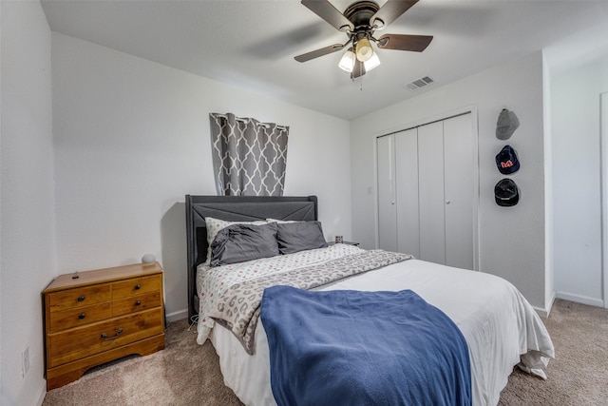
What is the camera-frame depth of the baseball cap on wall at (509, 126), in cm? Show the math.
Opposite edges: (506, 108), (506, 140)
True size across the view ≈ 33.1 cm
Size in the image = 140 - 108 = 32 px
Focal length ≈ 240 px
Distance from the camera = focal length * true size / size in the image = 240 * 33.1 / 32 = 248.2 cm
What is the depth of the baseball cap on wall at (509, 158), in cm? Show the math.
Opposite edges: (507, 144), (507, 175)
True size across the view ≈ 30.8 cm
Size in the image = 175 - 144 = 31 px
Distance from the camera = focal length * true size / size in the image = 240 * 30.8 / 31 = 238.5 cm
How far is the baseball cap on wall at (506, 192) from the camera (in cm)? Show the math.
Opposite edges: (506, 177), (506, 207)
True size across the view ≈ 30.1 cm
Size in the image = 207 - 177 = 30 px
Distance from the camera = focal length * true size / size in the image = 240 * 30.1 / 30 = 240.8 cm
